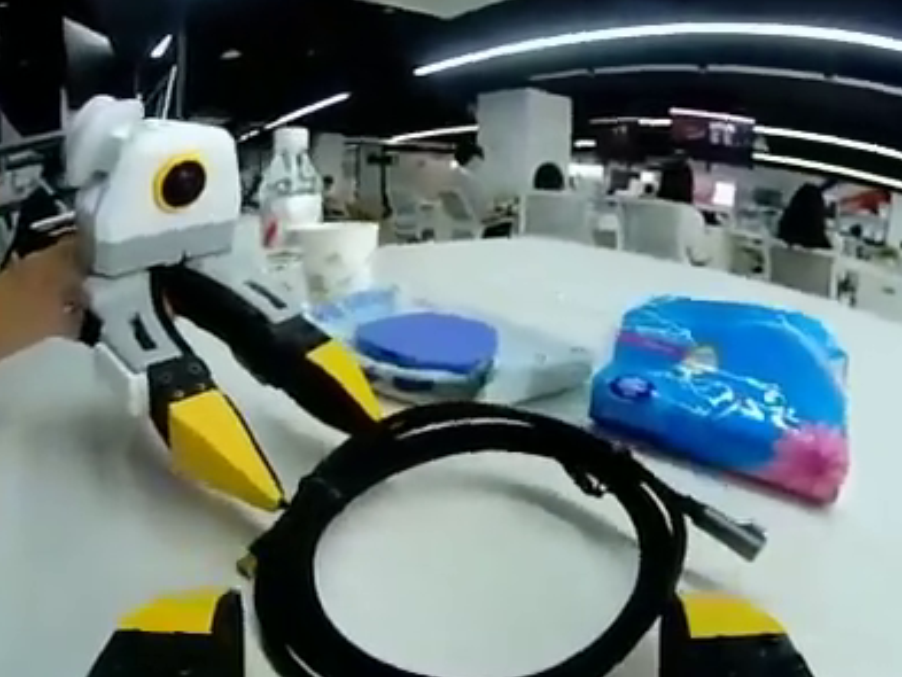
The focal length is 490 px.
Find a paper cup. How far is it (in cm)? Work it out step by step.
Pixel: (338, 248)
Edges: (333, 223), (333, 299)
Size in the image = 299 - 223 = 76 px
True size ≈ 6.3 cm
Distance from the camera = focal length · true size / size in the image = 490 · 6.3 / 76 = 40.6 cm
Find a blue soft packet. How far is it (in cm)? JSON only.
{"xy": [731, 386], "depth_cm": 20.2}
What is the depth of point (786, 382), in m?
0.186
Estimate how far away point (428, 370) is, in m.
0.273
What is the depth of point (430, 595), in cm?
13.9
